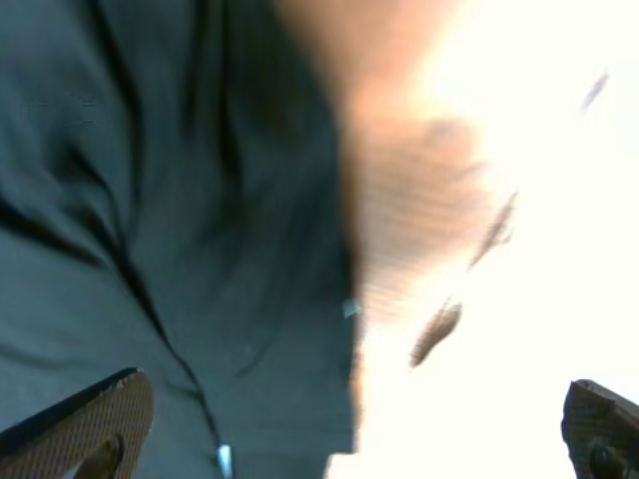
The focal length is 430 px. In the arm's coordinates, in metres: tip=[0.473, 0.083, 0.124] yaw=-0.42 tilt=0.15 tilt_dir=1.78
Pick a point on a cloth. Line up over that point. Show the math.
Cloth: at (139, 241)
Spot straight below the gripper: (382, 225)
Gap right in the image ≈ -0.108 m
Gap up in the image ≈ -0.002 m
Image right, in the arm's axes = (cos(yaw), sin(yaw)) = (cos(-0.42), sin(-0.42)) = (0.913, -0.408)
Image up, in the arm's axes = (-sin(yaw), cos(yaw)) = (0.408, 0.913)
Move = gap right × image right + gap up × image up = -0.108 × (0.913, -0.408) + (-0.002) × (0.408, 0.913) = (-0.099, 0.042) m
New position = tip + move = (0.473, 0.083) + (-0.099, 0.042) = (0.374, 0.125) m
Length of the move = √((-0.099)² + 0.042²) = 0.108 m
Lined up before the move (within 0.02 m)? 0.108 ≥ 0.02, so no
